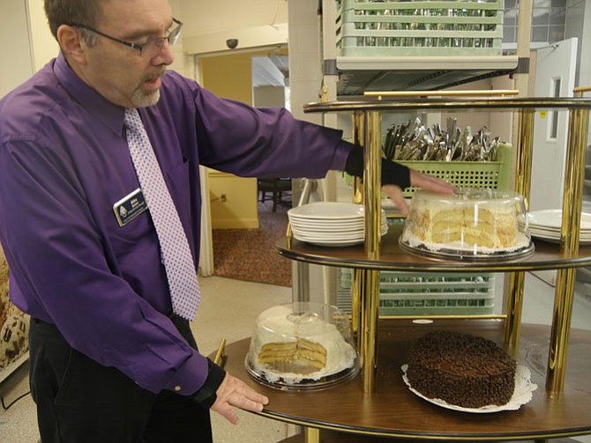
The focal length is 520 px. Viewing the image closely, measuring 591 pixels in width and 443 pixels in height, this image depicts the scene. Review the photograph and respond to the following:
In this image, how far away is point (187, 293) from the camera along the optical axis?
4.59 ft

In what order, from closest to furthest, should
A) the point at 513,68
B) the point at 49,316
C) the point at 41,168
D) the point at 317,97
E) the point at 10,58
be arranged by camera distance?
1. the point at 41,168
2. the point at 49,316
3. the point at 513,68
4. the point at 10,58
5. the point at 317,97

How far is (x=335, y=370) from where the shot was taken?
1396mm

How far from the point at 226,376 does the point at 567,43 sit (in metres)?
4.07

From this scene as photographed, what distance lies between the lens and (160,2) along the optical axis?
1.20m

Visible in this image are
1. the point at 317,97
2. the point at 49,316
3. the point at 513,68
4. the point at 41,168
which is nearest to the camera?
the point at 41,168

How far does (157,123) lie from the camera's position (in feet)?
4.68

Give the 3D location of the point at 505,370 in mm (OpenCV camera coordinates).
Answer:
(508, 360, 1265)

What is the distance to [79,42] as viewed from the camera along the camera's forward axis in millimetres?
1191

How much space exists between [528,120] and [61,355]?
4.71 feet

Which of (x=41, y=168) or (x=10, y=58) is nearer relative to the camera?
(x=41, y=168)

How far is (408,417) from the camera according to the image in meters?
1.25

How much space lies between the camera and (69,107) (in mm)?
1216

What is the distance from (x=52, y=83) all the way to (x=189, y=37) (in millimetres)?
3963

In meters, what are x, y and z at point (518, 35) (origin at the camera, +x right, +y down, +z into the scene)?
(0.70, -0.58, 1.64)

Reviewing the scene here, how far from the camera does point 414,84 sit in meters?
2.60

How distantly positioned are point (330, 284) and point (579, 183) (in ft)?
4.94

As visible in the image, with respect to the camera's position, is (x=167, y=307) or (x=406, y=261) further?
(x=167, y=307)

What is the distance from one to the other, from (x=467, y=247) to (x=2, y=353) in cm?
269

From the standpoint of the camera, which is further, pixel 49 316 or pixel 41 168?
pixel 49 316

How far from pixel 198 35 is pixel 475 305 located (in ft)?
12.7

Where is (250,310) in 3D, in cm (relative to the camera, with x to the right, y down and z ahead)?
(-37, 75, 438)

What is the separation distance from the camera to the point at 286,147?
1.49m
